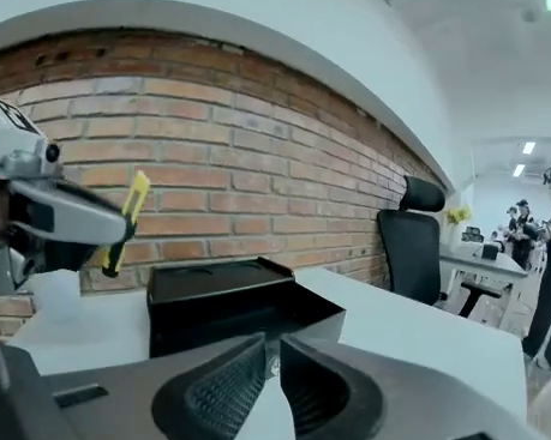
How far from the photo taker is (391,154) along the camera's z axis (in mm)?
963

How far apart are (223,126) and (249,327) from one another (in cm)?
49.1

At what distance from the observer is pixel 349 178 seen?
0.750 metres

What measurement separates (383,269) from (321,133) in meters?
0.845

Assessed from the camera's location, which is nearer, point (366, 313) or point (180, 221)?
point (366, 313)

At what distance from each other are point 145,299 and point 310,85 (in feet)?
2.820

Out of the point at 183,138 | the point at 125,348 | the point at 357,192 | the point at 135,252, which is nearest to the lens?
the point at 125,348

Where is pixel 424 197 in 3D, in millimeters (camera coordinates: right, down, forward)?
(800, -144, 828)

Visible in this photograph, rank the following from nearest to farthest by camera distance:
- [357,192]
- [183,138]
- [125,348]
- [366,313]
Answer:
[125,348]
[366,313]
[183,138]
[357,192]

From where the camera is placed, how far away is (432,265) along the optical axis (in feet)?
2.881

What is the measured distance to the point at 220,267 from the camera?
0.369 m

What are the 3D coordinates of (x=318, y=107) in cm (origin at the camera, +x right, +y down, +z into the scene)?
(16.4, -43.5, 64.2)

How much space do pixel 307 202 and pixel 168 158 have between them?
0.446 metres

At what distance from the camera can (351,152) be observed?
749mm

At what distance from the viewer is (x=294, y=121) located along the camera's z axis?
1.926ft

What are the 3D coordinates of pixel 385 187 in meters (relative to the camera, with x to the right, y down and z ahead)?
(0.612, -0.192, 0.928)

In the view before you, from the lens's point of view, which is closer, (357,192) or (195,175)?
(195,175)

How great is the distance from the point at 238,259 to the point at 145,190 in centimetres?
40.4

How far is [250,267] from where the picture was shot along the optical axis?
382mm

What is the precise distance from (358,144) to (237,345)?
902mm

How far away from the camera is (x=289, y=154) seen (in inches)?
22.92

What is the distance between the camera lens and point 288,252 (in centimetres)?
59.7
